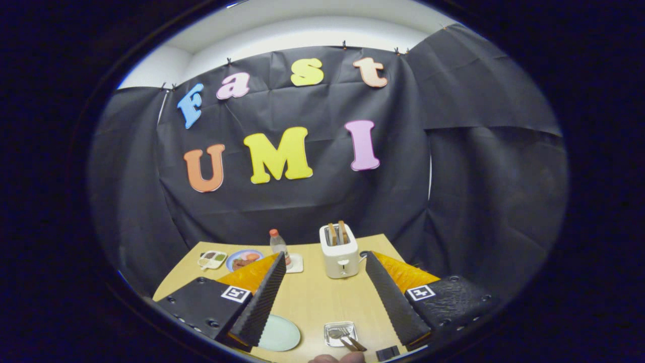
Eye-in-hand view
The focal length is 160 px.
What's nearer the camera in this picture, the surface at column 441, row 242 or the toaster located at column 340, row 251?
toaster located at column 340, row 251
How far is the wooden table located at column 312, row 297 from where the picture was taken? [mm] Number only.
425
what depth is the bottle located at column 278, row 245 at
[mm] Number only.
551
I want to know how far the bottle located at column 278, row 245 is from the wooden table located at column 312, row 297. [mm] Number only.
260
Find the depth of the surface at column 399, row 124. [mm] Number only.
792
Checking: how far is the surface at column 239, row 261 from my camera right now? [mm] Number only.
591
